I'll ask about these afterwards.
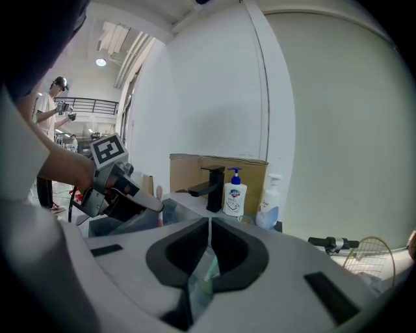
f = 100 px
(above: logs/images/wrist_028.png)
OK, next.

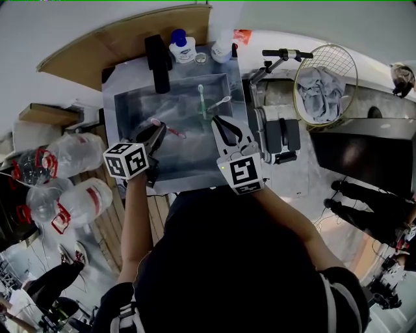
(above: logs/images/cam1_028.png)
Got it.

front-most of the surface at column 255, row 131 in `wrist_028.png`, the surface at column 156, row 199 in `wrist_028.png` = The surface at column 156, row 199 in `wrist_028.png`.
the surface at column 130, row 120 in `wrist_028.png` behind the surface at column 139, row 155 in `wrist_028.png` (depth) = 14.2 inches.
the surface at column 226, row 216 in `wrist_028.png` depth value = 12.7 inches.
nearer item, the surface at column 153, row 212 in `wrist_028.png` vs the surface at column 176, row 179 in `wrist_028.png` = The surface at column 153, row 212 in `wrist_028.png`.
